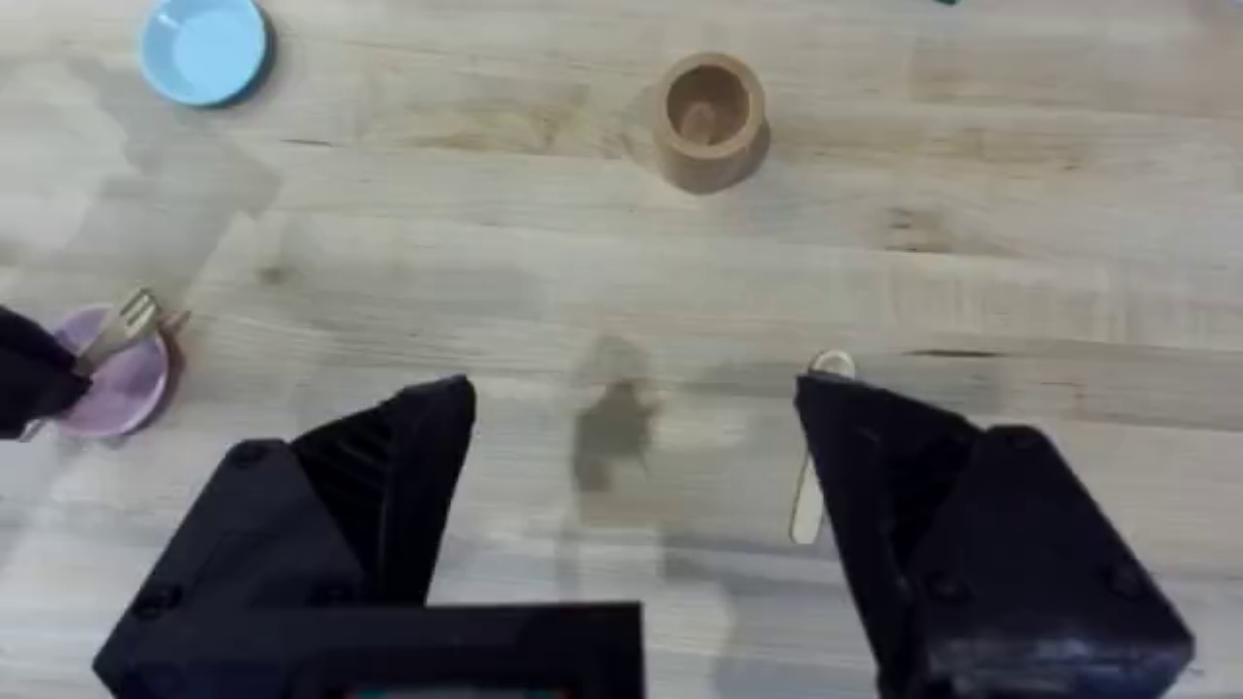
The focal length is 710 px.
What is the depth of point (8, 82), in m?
0.45
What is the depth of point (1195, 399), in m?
0.40
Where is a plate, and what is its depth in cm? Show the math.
Location: (204, 35)
Opposite edges: (140, 53), (265, 53)
Size in the image = 265 - 140 = 125 px
Real size: about 7.8 cm
Depth = focal length * real size / size in the image = 710 * 7.8 / 125 = 44.3 cm
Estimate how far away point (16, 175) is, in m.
0.44
